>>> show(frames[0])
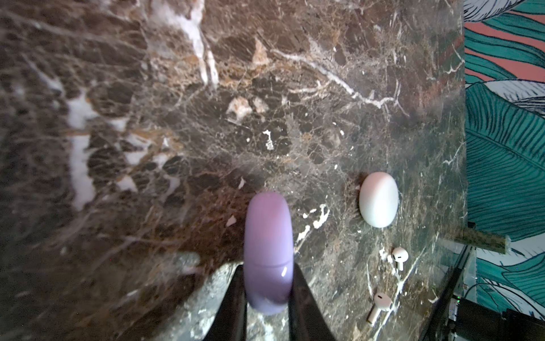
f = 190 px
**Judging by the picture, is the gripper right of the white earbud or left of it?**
left

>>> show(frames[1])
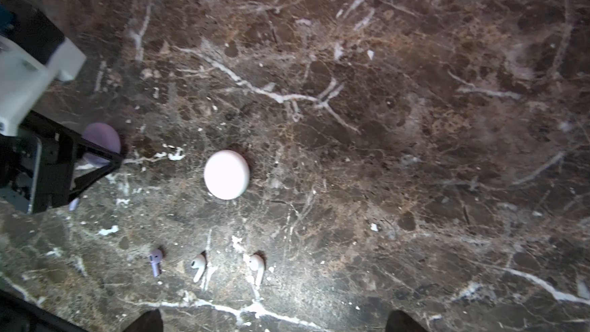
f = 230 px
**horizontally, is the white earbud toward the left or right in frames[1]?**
left

